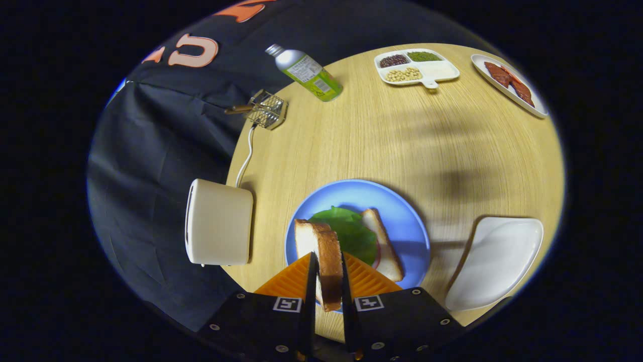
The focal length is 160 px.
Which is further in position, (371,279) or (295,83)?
(295,83)

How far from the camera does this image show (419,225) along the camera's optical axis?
0.465ft

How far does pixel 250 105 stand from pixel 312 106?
158 mm

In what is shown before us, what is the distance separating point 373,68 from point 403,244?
40.7 cm

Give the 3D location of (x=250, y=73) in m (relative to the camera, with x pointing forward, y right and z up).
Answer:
(0.556, -0.371, 0.648)

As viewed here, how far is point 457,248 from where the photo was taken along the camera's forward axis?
0.131 m

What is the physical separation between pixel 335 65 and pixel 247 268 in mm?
740

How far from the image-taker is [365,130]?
254 mm

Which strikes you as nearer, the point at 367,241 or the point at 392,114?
the point at 367,241

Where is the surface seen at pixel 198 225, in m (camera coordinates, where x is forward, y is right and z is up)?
(0.263, -0.270, -0.093)

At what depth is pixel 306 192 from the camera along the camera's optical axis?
0.298m

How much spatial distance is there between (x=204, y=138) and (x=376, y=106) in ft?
3.523

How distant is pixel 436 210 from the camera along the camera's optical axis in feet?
0.529

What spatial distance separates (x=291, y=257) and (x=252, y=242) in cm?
18.6

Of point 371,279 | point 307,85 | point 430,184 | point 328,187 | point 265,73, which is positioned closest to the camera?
point 371,279

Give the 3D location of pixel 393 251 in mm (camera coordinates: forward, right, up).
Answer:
(165, 78, -84)

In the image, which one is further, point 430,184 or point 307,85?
point 307,85

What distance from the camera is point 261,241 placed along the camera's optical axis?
348mm

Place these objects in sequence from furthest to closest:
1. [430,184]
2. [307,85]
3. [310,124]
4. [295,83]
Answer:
[295,83] > [310,124] > [307,85] > [430,184]

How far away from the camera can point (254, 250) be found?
14.18 inches

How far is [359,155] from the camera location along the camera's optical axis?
249 mm

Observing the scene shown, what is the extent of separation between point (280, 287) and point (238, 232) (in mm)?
322

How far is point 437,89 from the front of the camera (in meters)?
0.176
